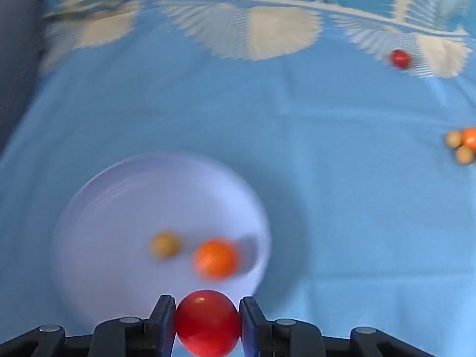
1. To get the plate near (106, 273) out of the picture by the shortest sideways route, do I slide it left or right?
left
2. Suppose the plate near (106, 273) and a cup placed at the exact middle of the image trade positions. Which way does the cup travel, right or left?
left
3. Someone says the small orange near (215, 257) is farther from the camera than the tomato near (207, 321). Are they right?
yes
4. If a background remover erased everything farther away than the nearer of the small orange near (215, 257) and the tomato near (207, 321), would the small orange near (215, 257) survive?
no
